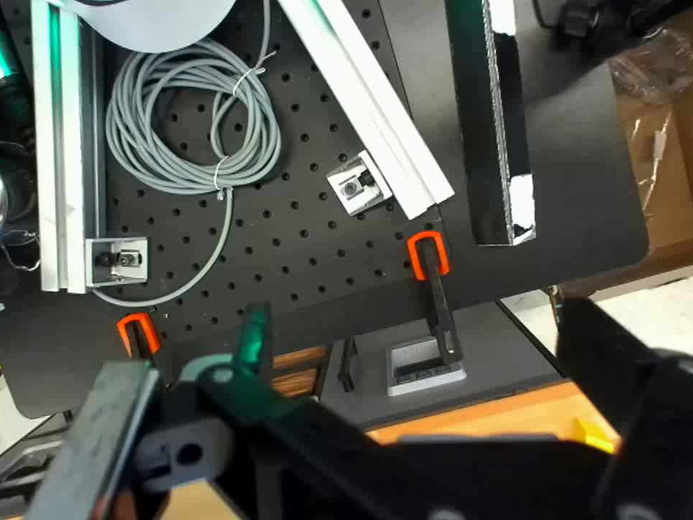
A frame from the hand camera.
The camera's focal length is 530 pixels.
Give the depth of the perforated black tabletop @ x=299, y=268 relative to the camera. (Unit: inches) 18.4 inches
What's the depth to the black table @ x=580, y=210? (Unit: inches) 18.3 inches
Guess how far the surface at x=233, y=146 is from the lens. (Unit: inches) 18.0 inches
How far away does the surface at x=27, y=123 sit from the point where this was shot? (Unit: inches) 18.8 inches
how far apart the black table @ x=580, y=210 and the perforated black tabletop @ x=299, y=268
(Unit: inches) 9.7 inches
